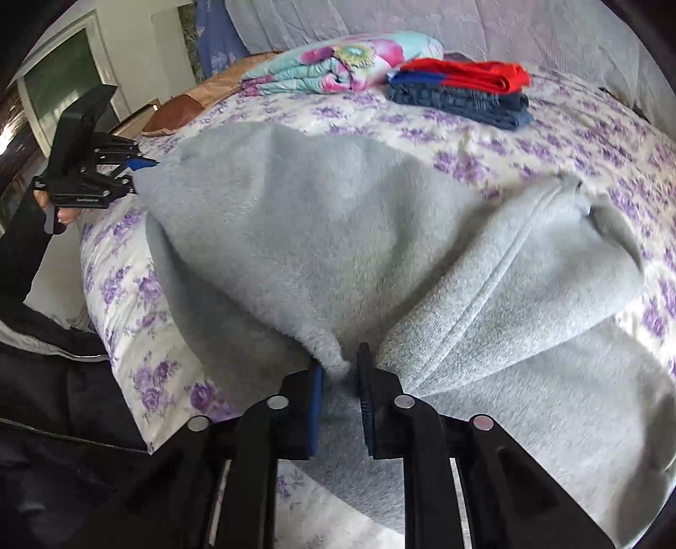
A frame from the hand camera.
Prompt: Estimate the camera's range to point (383, 366). In inches, please. Leave out the unit.
Response: 4.3

Prompt: How much depth separates point (288, 347) from point (195, 109)? In inches, please. Leave out the unit.
Response: 15.7

Prompt: Quick one: depth of point (513, 219)? In inches, please. Leave out the unit.
Response: 5.2

Prompt: Depth reading at point (223, 329)? In inches, please. Leave out the unit.
Response: 6.1

